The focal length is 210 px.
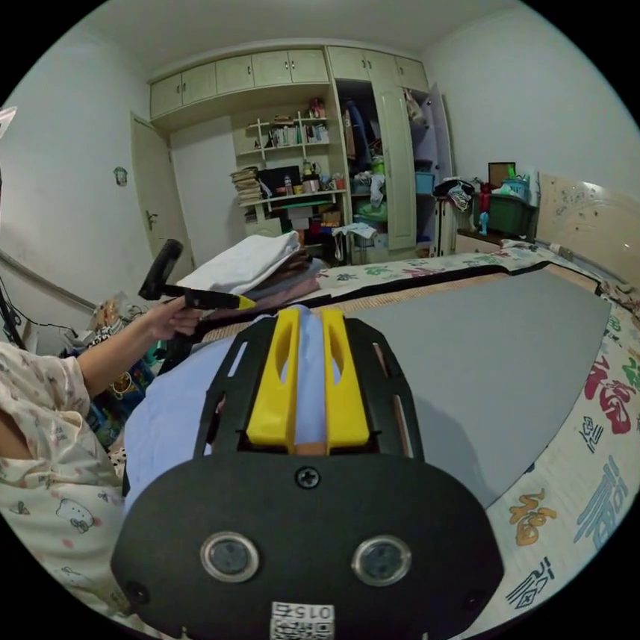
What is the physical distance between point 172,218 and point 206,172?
3.705ft

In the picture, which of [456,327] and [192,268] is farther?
[192,268]

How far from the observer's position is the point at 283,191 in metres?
3.19

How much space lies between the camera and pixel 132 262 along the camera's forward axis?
207.4 cm

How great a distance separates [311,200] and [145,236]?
9.015ft

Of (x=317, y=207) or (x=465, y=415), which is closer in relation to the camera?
(x=465, y=415)

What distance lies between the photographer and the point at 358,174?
308.6cm

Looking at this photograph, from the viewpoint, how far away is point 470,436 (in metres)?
0.32

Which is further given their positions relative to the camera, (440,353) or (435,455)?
(440,353)

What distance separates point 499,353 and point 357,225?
2.93m

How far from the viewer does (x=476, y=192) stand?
223.4 cm

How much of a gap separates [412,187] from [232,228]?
11.508ft

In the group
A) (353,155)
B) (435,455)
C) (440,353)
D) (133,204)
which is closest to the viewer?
(435,455)

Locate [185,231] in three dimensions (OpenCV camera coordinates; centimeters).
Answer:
(-270.3, -179.2, 354.0)

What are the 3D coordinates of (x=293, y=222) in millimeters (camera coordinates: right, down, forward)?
(-468, -1777, 3636)

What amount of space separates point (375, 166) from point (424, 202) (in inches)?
48.16

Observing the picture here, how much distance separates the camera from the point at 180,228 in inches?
130.45

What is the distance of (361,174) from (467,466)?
3911 mm

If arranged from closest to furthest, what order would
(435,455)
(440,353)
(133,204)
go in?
(435,455), (440,353), (133,204)

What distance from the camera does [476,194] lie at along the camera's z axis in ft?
6.91

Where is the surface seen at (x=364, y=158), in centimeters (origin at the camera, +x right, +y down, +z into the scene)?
(80.3, -275.5, 299.1)

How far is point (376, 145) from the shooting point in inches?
114.93

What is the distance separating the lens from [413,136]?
304.6cm
